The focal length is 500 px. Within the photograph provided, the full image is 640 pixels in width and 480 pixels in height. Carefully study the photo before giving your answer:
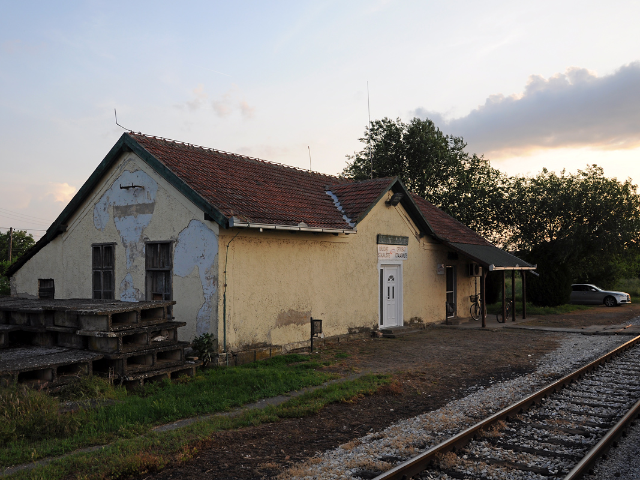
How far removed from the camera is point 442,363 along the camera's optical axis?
11.3m

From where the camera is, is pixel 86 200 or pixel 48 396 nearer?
pixel 48 396

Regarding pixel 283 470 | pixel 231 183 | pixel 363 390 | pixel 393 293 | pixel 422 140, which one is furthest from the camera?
pixel 422 140

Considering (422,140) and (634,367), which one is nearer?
(634,367)

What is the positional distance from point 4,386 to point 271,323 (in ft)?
19.3

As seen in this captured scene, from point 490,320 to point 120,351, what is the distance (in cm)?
1651

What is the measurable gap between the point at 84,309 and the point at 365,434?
5.25 metres

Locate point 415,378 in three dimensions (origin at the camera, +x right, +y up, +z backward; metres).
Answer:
(1.85, -2.68, -9.70)

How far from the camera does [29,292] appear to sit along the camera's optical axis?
620 inches

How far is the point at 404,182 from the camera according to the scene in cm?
3689

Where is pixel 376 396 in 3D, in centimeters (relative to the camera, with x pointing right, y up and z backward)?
(94, -260, -833)

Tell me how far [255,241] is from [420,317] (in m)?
8.63

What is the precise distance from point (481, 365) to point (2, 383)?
911 cm

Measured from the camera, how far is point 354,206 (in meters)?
15.2

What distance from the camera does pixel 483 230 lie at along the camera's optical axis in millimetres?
33610

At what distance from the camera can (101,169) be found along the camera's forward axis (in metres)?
13.4

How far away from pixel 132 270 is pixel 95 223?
223 centimetres

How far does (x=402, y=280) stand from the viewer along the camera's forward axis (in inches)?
665

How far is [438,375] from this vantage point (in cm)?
1004

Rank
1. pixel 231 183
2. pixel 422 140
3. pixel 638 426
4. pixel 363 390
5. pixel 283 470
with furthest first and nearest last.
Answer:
pixel 422 140, pixel 231 183, pixel 363 390, pixel 638 426, pixel 283 470

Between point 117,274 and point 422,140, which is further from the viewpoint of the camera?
point 422,140

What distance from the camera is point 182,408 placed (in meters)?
7.16

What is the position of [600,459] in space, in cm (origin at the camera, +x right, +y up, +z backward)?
(310, -242, -554)
